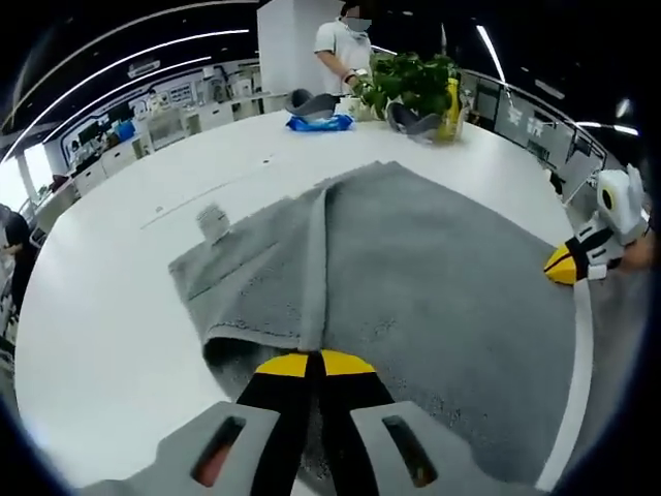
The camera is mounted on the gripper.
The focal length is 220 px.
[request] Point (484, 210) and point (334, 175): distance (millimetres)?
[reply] 228 millimetres
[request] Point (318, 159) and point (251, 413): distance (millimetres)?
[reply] 374 millimetres
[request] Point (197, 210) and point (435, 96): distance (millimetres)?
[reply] 637 millimetres
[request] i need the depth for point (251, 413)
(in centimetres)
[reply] 5 centimetres
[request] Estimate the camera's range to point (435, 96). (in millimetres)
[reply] 439 millimetres
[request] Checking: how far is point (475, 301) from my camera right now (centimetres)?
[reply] 14 centimetres
